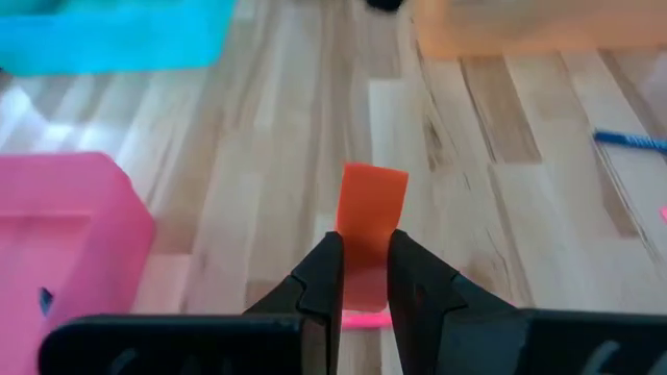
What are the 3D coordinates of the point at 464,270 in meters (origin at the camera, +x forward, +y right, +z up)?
(0.222, 0.085, -0.052)

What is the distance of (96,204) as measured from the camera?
0.262 meters

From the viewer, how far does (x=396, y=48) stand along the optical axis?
1.135 feet

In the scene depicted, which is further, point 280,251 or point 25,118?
point 25,118

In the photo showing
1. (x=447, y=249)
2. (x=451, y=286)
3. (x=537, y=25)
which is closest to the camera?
(x=451, y=286)

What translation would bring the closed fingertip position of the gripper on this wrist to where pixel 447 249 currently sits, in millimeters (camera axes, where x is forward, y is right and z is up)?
(120, 66, -21)

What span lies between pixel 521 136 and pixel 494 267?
0.118 m

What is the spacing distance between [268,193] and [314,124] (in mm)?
77

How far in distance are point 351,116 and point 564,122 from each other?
0.584 ft

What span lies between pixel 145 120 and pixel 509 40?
351mm

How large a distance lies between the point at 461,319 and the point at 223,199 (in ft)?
0.774

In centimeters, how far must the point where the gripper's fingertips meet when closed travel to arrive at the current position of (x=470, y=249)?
14.6

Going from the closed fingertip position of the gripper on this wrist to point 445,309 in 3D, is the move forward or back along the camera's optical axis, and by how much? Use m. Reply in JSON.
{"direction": "back", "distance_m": 0.048}

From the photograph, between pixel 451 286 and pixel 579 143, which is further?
pixel 579 143

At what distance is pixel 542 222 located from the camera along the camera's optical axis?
234mm

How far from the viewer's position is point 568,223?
0.232 meters

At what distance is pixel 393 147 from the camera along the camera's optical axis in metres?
0.279

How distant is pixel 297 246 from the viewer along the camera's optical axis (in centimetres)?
24.0

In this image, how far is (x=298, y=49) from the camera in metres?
0.358

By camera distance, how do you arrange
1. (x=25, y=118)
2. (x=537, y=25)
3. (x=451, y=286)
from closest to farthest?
(x=451, y=286) < (x=537, y=25) < (x=25, y=118)

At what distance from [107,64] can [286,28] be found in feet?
0.634

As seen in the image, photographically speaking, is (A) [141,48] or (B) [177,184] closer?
(B) [177,184]

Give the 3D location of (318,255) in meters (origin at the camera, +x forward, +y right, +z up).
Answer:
(0.086, -0.004, -0.016)

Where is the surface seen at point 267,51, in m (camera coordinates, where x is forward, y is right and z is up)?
(0.360, -0.073, 0.149)

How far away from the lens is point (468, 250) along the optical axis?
0.228 metres

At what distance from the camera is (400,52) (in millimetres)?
342

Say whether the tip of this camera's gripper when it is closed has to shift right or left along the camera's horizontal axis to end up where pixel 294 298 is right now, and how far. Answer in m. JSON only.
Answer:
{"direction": "left", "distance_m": 0.018}
